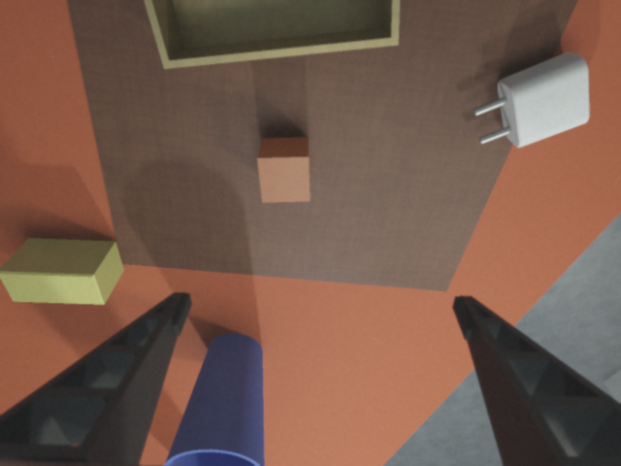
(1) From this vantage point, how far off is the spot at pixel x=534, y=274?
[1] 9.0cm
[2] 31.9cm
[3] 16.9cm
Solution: 2
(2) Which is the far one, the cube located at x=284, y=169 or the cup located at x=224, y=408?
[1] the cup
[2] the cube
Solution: 1
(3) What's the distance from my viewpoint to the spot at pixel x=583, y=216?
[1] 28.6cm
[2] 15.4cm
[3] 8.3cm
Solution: 1
